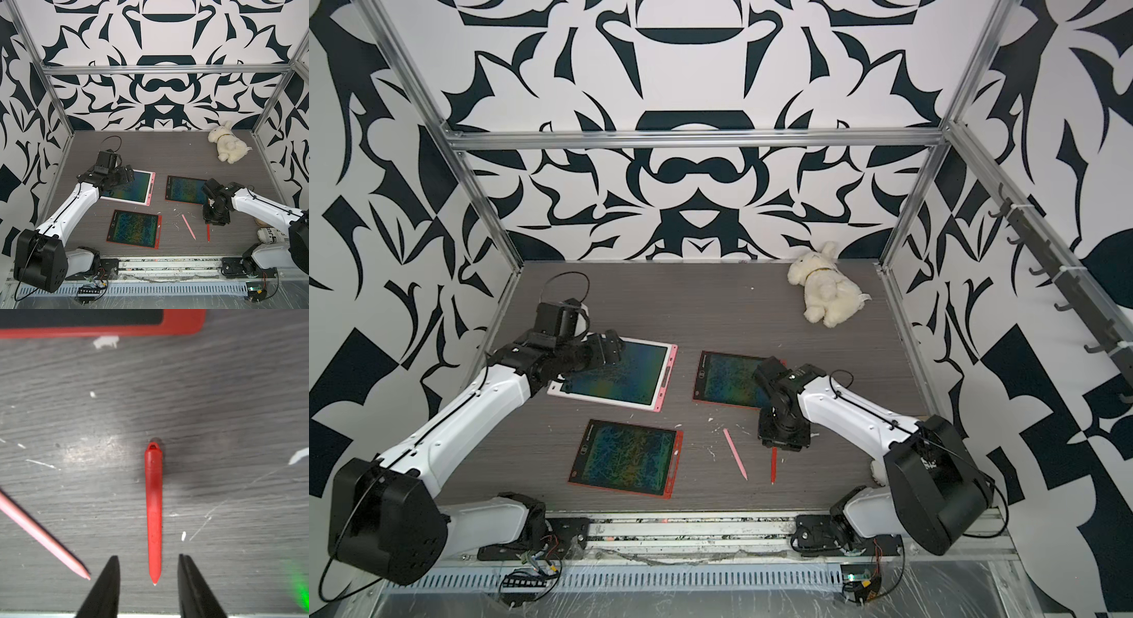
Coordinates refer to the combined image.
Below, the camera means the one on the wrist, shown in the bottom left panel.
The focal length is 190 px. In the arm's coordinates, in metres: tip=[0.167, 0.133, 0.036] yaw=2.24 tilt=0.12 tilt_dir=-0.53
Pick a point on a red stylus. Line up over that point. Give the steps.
Red stylus: pixel (154, 512)
Going straight down, the gripper lands at: (163, 519)
Offset right in the picture ≈ -0.005 m
Offset up in the picture ≈ 0.005 m
Picture right, in the arm's axes = (cos(yaw), sin(yaw)) = (cos(2.24), sin(2.24)) = (-0.620, 0.784)
Picture up, in the arm's axes = (-sin(yaw), cos(yaw)) = (-0.784, -0.620)
Move = offset right × picture right + offset up × picture up = -0.005 × (-0.620, 0.784) + 0.005 × (-0.784, -0.620) = (-0.001, -0.007) m
New position = tip + move = (0.167, 0.133) + (-0.001, -0.007) = (0.166, 0.126) m
Length of the move = √((-0.001)² + (-0.007)²) = 0.007 m
Lined up before moving (within 0.02 m)? 0.007 < 0.02, so yes
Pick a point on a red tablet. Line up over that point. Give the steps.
Red tablet: pixel (36, 333)
Going straight down, the gripper lands at: (163, 519)
Offset right in the picture ≈ -0.053 m
Offset up in the picture ≈ 0.091 m
Picture right, in the arm's axes = (cos(yaw), sin(yaw)) = (cos(2.24), sin(2.24)) = (-0.620, 0.784)
Picture up, in the arm's axes = (-sin(yaw), cos(yaw)) = (-0.784, -0.620)
Move = offset right × picture right + offset up × picture up = -0.053 × (-0.620, 0.784) + 0.091 × (-0.784, -0.620) = (-0.038, -0.098) m
New position = tip + move = (0.167, 0.133) + (-0.038, -0.098) = (0.129, 0.035) m
Length of the move = √((-0.038)² + (-0.098)²) = 0.105 m
Lined up before moving (within 0.02 m)? 0.105 ≥ 0.02, so no
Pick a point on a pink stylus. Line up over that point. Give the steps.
Pink stylus: pixel (18, 515)
Going straight down, the gripper lands at: (163, 519)
Offset right in the picture ≈ -0.097 m
Offset up in the picture ≈ -0.009 m (as if seen from straight overhead; perspective puts the point's pixel above the landing spot)
Picture right, in the arm's axes = (cos(yaw), sin(yaw)) = (cos(2.24), sin(2.24)) = (-0.620, 0.784)
Picture up, in the arm's axes = (-sin(yaw), cos(yaw)) = (-0.784, -0.620)
Move = offset right × picture right + offset up × picture up = -0.097 × (-0.620, 0.784) + (-0.009) × (-0.784, -0.620) = (0.067, -0.070) m
New position = tip + move = (0.167, 0.133) + (0.067, -0.070) = (0.234, 0.063) m
Length of the move = √(0.067² + (-0.070)²) = 0.097 m
Lined up before moving (within 0.02 m)? 0.097 ≥ 0.02, so no
